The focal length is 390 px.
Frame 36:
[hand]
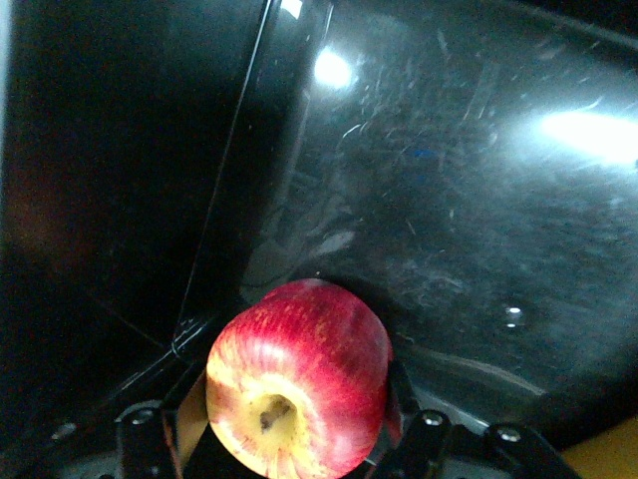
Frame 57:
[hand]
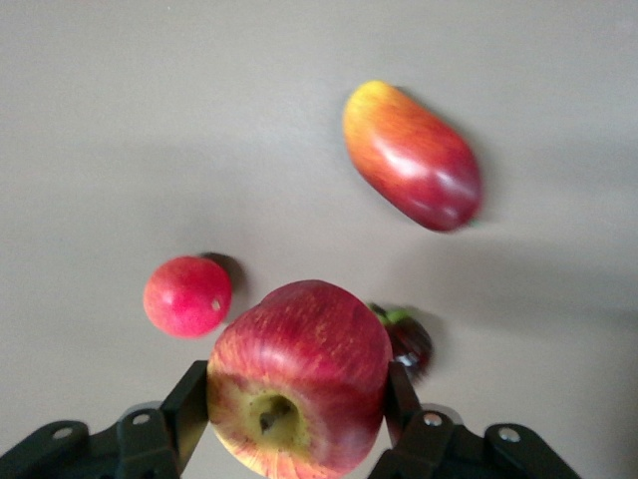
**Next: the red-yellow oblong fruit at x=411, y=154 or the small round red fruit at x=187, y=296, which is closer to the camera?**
red-yellow oblong fruit

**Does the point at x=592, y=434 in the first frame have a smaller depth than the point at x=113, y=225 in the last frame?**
yes

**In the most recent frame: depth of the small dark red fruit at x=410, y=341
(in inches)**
11.4

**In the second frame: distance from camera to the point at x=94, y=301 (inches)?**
18.5

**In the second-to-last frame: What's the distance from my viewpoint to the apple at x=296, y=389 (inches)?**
4.8

